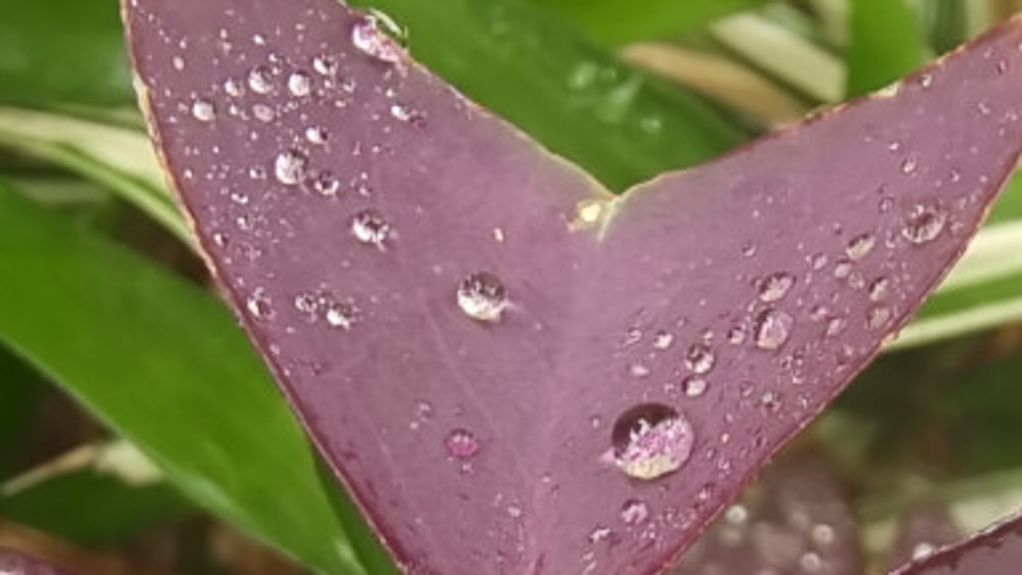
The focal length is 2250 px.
<question>the depth at the purple leaflet seen at x=530, y=278? In centimeters, please. No need to be exact. Tell me briefly.</question>
<answer>Around 10 centimeters.</answer>
